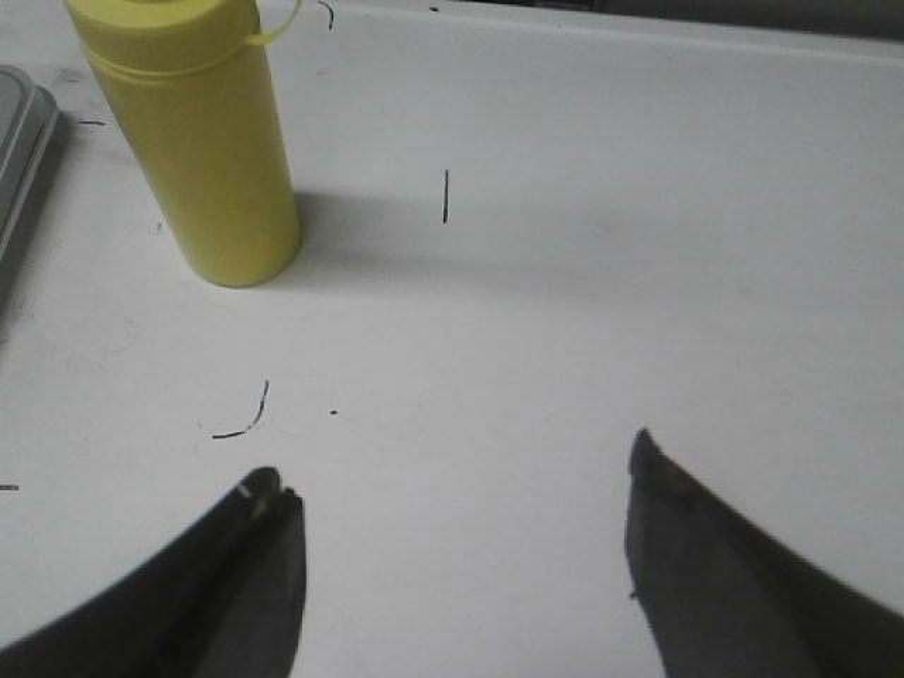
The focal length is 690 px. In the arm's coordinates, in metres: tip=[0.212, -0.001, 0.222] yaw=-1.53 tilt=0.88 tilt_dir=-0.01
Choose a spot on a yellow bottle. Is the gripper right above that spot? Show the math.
Yellow bottle: at (180, 67)
Where the gripper would land: (437, 641)
Gap right in the picture ≈ -0.089 m
Gap up in the picture ≈ 0.164 m
Picture right, in the arm's axes = (cos(yaw), sin(yaw)) = (cos(-1.53), sin(-1.53)) = (0.041, -0.999)
Picture up, in the arm's axes = (-sin(yaw), cos(yaw)) = (0.999, 0.041)
Move = gap right × picture right + gap up × picture up = -0.089 × (0.041, -0.999) + 0.164 × (0.999, 0.041) = (0.160, 0.096) m
Goal = tip + move = (0.212, -0.001) + (0.160, 0.096) = (0.372, 0.095) m
Length of the move = √(0.160² + 0.096²) = 0.187 m
Lined up (within 0.02 m)? 0.187 ≥ 0.02, so no
